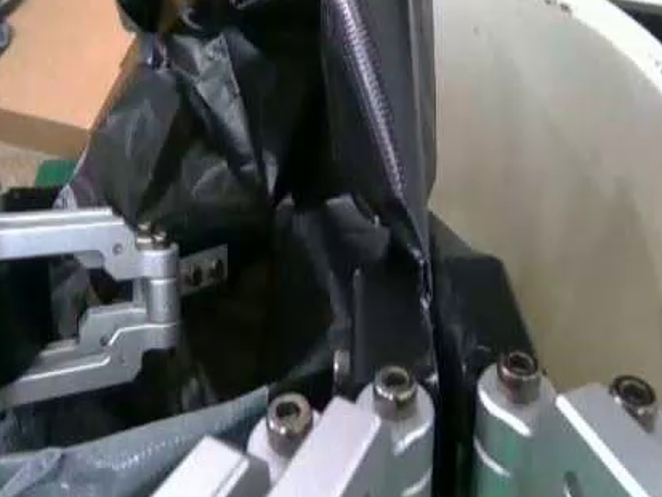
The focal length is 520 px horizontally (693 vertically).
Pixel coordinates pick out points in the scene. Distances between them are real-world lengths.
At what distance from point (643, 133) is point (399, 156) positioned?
0.442 ft

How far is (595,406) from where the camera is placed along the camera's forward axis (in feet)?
0.251

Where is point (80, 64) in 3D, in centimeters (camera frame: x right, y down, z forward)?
(-27.9, -15.4, 59.8)

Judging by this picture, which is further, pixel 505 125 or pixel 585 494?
pixel 505 125

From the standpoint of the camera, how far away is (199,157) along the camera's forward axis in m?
0.227

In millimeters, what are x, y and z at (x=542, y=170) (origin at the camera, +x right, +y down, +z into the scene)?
(103, -28, 247)

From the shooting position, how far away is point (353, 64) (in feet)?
0.369

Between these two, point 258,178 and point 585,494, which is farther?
point 258,178

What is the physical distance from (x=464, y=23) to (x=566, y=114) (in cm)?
5.6

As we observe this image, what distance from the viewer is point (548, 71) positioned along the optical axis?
0.729ft

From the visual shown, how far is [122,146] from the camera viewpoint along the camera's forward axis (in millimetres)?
218

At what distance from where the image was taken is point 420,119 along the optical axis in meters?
0.114

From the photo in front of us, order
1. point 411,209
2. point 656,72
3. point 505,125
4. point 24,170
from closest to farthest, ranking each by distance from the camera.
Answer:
1. point 411,209
2. point 656,72
3. point 505,125
4. point 24,170

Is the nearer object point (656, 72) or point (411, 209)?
point (411, 209)

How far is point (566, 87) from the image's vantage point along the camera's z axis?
0.714 ft

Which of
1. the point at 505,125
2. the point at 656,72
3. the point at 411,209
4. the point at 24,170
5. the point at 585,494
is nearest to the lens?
the point at 585,494

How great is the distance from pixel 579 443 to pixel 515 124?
0.636ft

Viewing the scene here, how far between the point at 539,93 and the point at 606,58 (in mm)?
37

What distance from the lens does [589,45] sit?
20.1 cm

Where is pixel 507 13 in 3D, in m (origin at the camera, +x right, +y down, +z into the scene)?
(0.078, -0.077, 0.224)

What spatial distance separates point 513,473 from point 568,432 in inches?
0.56

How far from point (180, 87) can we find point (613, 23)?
17.6 cm

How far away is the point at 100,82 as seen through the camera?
1.901 ft
